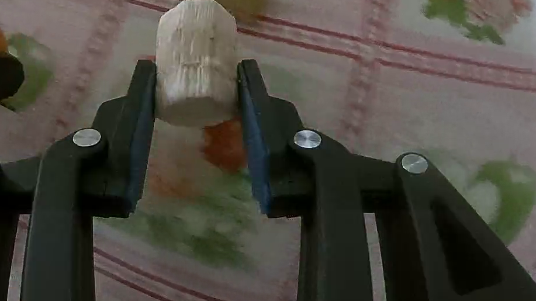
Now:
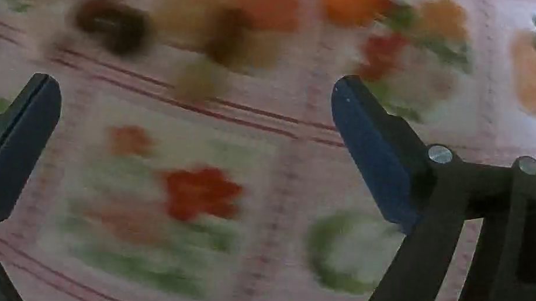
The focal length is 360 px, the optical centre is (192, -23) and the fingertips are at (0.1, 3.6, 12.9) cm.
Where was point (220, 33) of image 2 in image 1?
out of view
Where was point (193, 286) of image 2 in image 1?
[241, 253]
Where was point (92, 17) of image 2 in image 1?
out of view
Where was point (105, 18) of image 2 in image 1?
out of view
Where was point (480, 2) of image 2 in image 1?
out of view
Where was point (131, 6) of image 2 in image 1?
out of view
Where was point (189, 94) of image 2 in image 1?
[235, 13]
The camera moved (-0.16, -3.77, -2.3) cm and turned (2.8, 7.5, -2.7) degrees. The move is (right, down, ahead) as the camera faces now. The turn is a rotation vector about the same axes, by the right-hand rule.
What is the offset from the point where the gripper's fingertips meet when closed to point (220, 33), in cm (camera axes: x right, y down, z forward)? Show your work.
Match in image 1: out of view, so can't triangulate
Depth ≈ 18.8 cm
Right of the camera = (x - centre x) · depth / focal length = (220 - 192) · 18.8 / 360 = 1.5 cm
Down from the camera = (y - centre y) · depth / focal length = (33 - (-23)) · 18.8 / 360 = 2.9 cm
From the fingertips = (right, down, depth) - fingertips = (1.5, 2.9, 18.8) - (0.1, 3.6, 12.9) = (1.4, -0.7, 5.9) cm
Is that point where the fingertips would close? no
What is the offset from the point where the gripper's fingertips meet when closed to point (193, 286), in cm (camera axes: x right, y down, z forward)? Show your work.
Match in image 1: (241, 253)
Lens distortion: too large to triangulate
Depth ≈ 12.7 cm
Right of the camera ≈ 0.1 cm
Down from the camera ≈ 15.0 cm
From the fingertips = (right, down, depth) - fingertips = (0.1, 15.0, 12.7) - (0.1, 3.6, 12.9) = (0.0, 11.4, -0.2) cm
Is that point where the fingertips would close? no
